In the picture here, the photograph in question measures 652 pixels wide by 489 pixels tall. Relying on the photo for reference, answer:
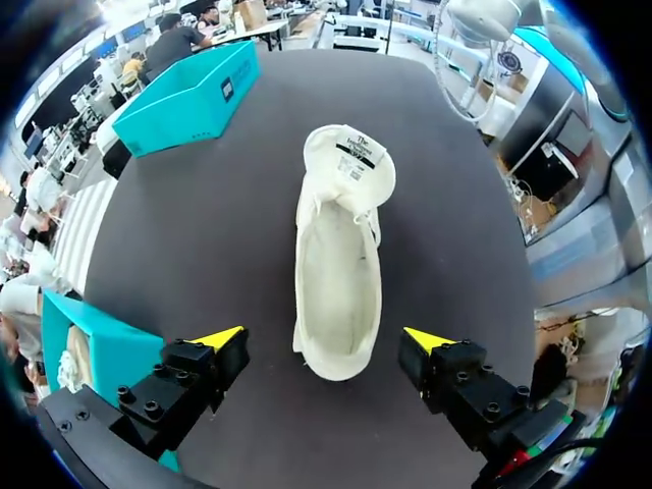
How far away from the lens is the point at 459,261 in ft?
0.943

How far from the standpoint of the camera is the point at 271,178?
13.28 inches

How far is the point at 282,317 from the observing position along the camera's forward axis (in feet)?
0.856

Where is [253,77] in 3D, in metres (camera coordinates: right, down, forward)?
(-0.212, -0.515, 0.467)

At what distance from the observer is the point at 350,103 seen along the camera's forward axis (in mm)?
424

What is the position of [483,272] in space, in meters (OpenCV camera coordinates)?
(0.260, 0.037, 0.280)

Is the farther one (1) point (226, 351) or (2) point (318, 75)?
(2) point (318, 75)

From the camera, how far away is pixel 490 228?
1.014 ft

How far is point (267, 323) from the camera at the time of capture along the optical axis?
0.846 ft

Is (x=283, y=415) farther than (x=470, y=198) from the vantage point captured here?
No

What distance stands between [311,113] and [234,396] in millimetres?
537

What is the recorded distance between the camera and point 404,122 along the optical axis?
0.402m

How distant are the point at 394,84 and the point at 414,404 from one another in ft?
2.502

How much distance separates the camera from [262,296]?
270mm

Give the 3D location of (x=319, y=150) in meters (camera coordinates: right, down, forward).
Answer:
(-0.004, -0.080, 0.161)

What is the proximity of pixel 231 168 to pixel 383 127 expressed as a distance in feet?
1.037

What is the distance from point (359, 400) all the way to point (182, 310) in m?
0.275

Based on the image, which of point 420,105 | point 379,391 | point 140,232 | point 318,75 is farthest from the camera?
point 318,75

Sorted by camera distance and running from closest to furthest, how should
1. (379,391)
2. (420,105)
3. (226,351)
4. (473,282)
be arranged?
(226,351), (379,391), (473,282), (420,105)

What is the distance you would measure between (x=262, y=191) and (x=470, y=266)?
0.355 m

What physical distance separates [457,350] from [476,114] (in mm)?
2256

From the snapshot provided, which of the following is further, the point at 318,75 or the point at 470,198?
the point at 318,75

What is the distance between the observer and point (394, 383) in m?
0.229
